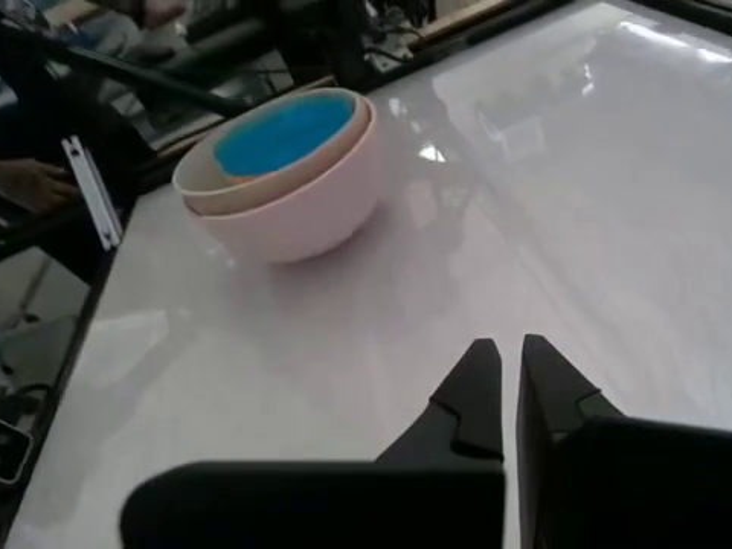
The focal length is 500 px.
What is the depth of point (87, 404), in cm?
41.7
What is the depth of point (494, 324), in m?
0.343
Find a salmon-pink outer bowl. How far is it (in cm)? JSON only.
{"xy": [311, 214], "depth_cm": 39.6}
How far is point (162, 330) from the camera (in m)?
0.457
